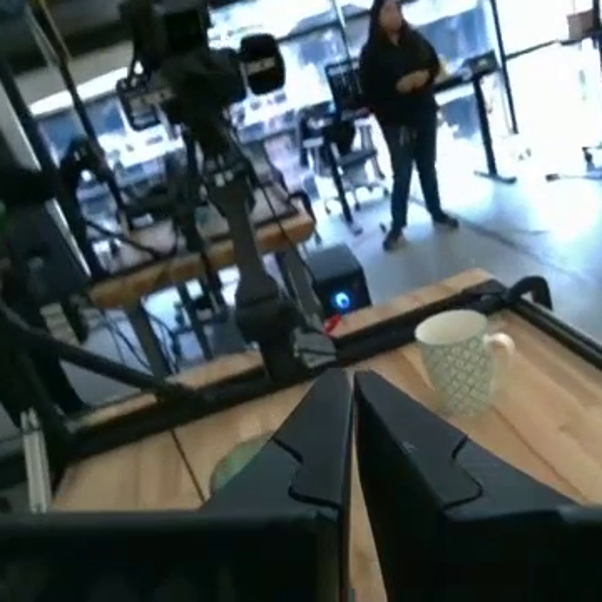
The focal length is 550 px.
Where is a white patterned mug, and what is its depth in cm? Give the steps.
Position in the image: (457, 341)
Edge pixels: (455, 311), (486, 409)
Size in pixels = sqrt((486 - 455)^2 + (409 - 311)^2) = 103 px
Real size: about 12.1 cm
Depth = focal length * real size / size in pixels = 550 * 12.1 / 103 = 64.6 cm
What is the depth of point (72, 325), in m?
1.903
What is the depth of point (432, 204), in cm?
407.6
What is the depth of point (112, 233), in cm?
214.2
